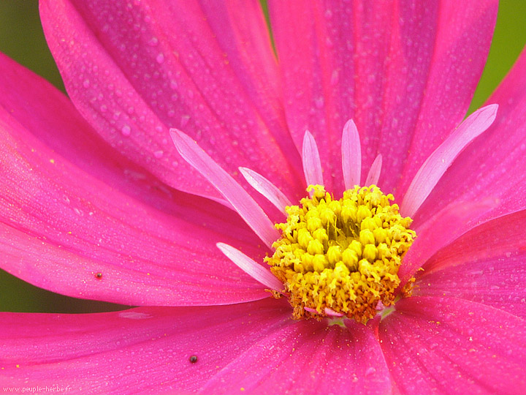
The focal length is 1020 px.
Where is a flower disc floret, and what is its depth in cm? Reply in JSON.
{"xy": [342, 252], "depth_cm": 9.4}
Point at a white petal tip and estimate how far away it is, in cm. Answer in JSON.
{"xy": [250, 267], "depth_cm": 9.1}
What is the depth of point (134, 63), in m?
0.102
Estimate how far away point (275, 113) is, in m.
0.103
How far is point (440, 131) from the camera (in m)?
0.099
